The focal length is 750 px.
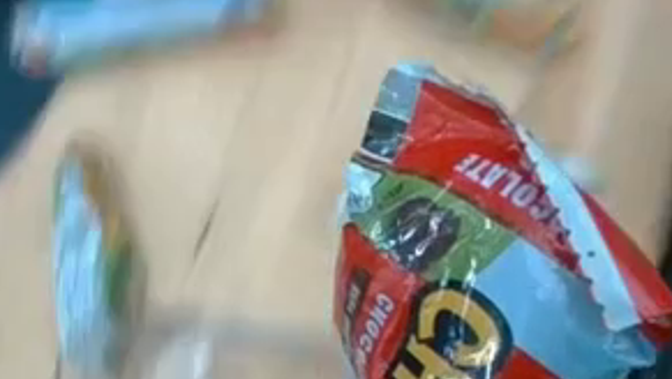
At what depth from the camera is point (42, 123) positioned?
0.390 meters

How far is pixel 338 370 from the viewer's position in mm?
381

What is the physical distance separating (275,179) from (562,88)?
16.4 cm

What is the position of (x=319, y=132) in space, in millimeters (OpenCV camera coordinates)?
(-9, -29, 402)

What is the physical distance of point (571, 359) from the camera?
0.076m

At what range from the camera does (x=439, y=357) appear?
79mm

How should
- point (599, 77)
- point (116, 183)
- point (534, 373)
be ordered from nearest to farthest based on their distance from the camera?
point (534, 373)
point (116, 183)
point (599, 77)

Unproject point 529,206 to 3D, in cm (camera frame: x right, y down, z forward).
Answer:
(2.1, 0.2, 8.2)

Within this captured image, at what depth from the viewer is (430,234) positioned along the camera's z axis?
0.085 meters

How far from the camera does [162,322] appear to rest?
0.377 meters

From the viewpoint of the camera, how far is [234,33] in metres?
0.407

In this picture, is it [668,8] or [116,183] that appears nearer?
[116,183]

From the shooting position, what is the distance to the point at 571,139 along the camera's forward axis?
1.361ft

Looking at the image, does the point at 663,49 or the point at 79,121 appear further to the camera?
the point at 663,49

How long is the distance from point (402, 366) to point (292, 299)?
0.308 metres

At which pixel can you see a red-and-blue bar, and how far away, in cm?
(474, 333), 7.8 cm

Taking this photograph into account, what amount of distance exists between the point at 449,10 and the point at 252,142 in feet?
0.407
